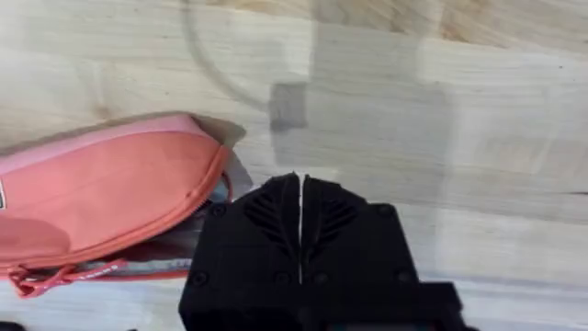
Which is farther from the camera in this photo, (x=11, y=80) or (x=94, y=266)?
(x=11, y=80)

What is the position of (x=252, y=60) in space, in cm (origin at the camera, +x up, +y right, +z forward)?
(6.9, -3.1, 22.9)

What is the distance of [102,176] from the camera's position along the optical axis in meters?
0.217

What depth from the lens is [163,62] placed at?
23.1 centimetres

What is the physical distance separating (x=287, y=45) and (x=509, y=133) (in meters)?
0.179

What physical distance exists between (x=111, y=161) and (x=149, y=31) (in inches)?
3.49

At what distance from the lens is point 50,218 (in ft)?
0.717

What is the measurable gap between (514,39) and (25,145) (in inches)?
14.55

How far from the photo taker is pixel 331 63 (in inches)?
9.01

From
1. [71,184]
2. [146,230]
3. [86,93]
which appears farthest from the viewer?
[86,93]

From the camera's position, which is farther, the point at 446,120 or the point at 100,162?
the point at 446,120

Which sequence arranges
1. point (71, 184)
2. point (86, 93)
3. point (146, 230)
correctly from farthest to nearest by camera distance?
1. point (86, 93)
2. point (71, 184)
3. point (146, 230)

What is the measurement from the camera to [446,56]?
0.225 metres

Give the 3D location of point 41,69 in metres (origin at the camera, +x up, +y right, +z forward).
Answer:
(0.064, -0.180, 0.235)

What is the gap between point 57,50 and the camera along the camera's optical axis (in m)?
0.228

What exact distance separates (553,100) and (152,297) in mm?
415

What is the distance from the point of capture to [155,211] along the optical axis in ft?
0.657

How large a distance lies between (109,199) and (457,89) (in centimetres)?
24.4

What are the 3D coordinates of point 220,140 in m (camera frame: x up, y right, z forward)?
(0.016, -0.060, 0.263)

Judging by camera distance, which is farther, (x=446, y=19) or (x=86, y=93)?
(x=86, y=93)

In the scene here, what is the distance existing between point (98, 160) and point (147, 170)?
4.0 centimetres

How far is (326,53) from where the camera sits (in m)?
0.226

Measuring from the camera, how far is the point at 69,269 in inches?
8.04
